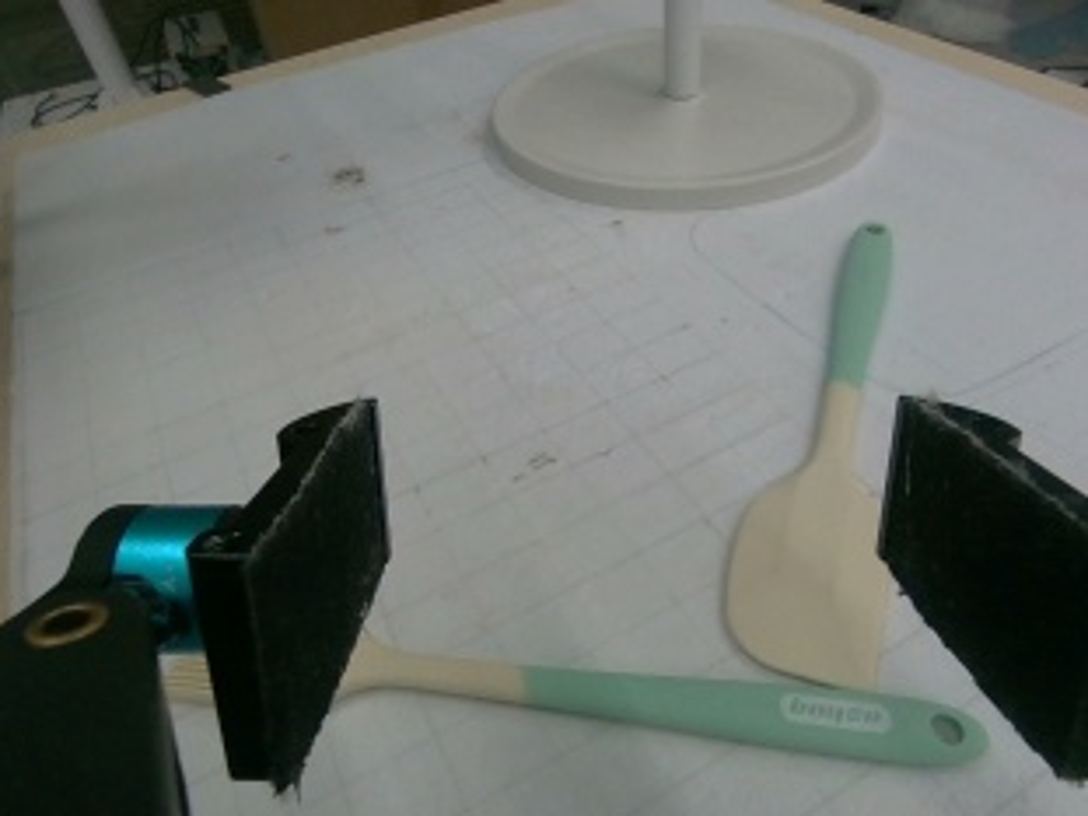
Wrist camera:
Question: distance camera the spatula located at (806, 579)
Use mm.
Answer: Somewhere near 204 mm.

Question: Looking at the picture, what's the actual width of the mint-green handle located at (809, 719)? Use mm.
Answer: About 12 mm, judging by the image.

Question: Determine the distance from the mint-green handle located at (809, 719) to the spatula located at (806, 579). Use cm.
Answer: Close to 4 cm.

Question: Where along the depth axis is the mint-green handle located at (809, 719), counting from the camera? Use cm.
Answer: About 17 cm.

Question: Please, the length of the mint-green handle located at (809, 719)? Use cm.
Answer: I'd put the mint-green handle located at (809, 719) at 11 cm.

